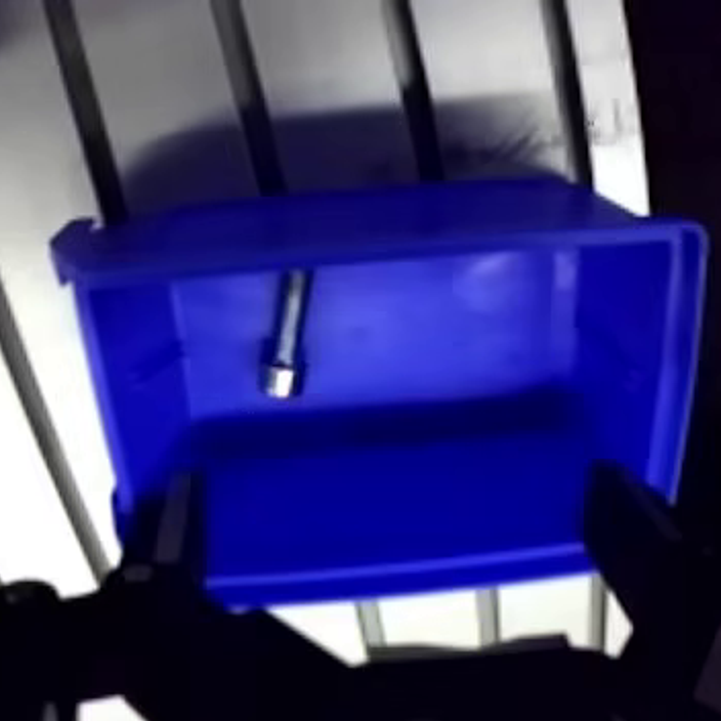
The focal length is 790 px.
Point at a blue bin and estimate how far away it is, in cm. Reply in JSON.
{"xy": [633, 328], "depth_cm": 20.6}
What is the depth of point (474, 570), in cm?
21.5
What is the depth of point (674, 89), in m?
1.056
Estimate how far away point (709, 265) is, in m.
1.179
